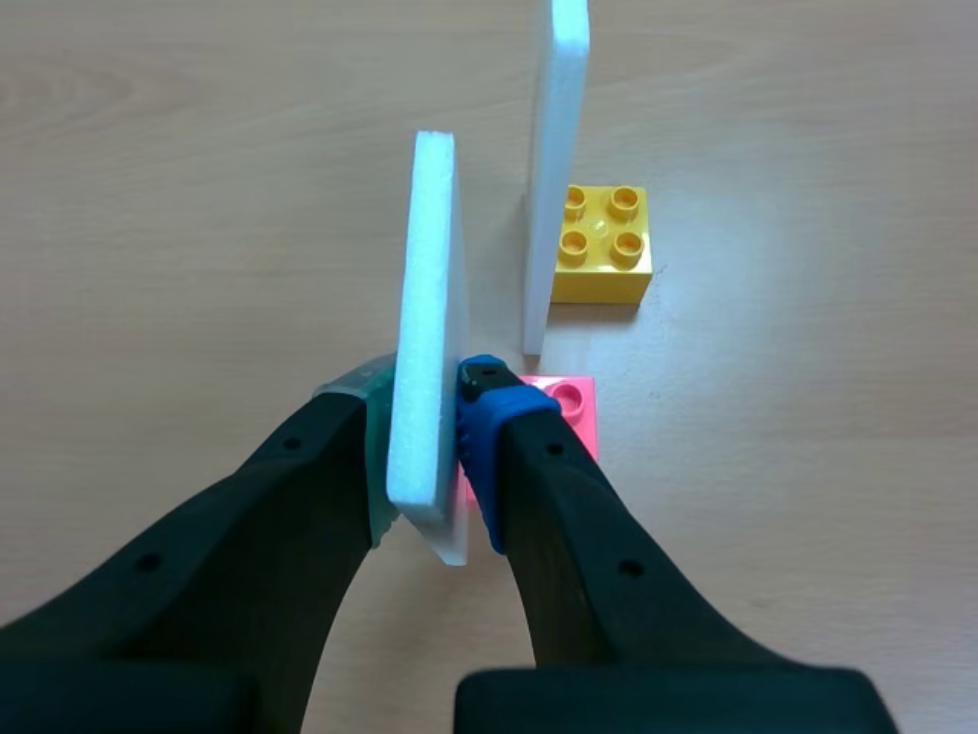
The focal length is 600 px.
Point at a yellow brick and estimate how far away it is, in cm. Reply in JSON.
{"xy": [604, 245], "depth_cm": 18.0}
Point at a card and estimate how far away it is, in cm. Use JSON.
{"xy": [427, 321], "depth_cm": 9.5}
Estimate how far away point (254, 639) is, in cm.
7.3
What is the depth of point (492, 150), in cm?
23.2
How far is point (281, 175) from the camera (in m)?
0.232
